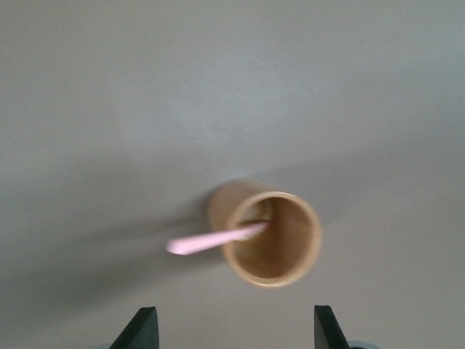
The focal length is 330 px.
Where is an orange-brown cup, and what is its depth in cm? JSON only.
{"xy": [271, 259], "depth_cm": 33.2}
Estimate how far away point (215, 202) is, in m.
0.353
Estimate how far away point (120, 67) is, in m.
0.335
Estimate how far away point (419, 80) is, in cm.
42.1
